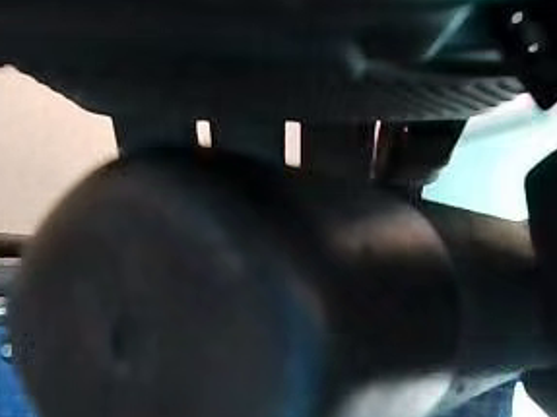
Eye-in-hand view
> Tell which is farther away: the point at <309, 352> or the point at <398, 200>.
the point at <398, 200>
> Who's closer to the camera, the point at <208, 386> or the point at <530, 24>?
the point at <208, 386>
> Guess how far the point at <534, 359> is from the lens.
7.5 cm
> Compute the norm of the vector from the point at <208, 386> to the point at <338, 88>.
4.0 cm
